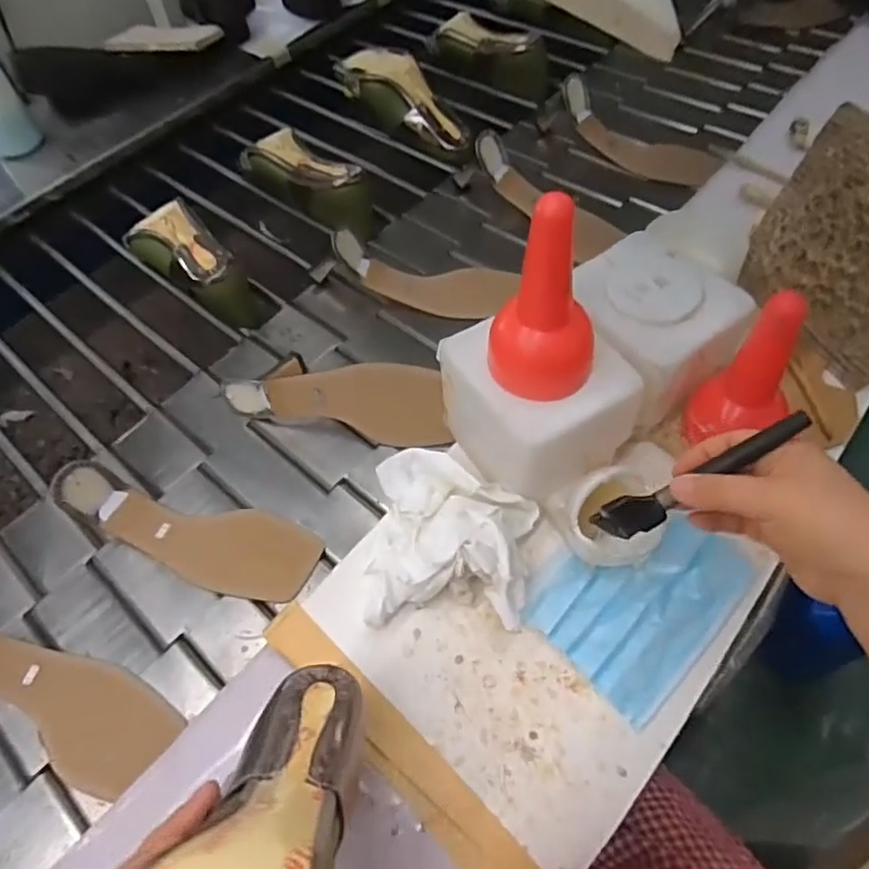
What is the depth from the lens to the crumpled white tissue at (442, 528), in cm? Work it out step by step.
Edges: (388, 458), (386, 623)
Physical span across the line of sight ≈ 12.5 cm
Span in pixels = sqrt((388 - 386)^2 + (623 - 458)^2) = 165 px
Focal length ≈ 610 px
Distance from the camera = focal length * physical span / span in pixels = 610 * 12.5 / 165 = 46.2 cm
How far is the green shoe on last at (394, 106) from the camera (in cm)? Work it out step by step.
Edges: (350, 54), (468, 161)
Physical span across the line of sight ≈ 22.1 cm
Span in pixels = sqrt((468 - 350)^2 + (161 - 54)^2) = 159 px
Distance from the camera = focal length * physical span / span in pixels = 610 * 22.1 / 159 = 84.8 cm
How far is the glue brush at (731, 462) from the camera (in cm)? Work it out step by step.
Edges: (596, 527), (811, 424)
Physical span across the line of sight ≈ 14.9 cm
Span in pixels = sqrt((811 - 596)^2 + (527 - 424)^2) = 238 px
Distance from the camera = focal length * physical span / span in pixels = 610 * 14.9 / 238 = 38.2 cm
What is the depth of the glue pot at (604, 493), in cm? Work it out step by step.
Edges: (613, 465), (613, 567)
Physical span across the line of sight ≈ 7.4 cm
Span in pixels = 567 - 465 = 102 px
Distance from the camera = focal length * physical span / span in pixels = 610 * 7.4 / 102 = 44.3 cm
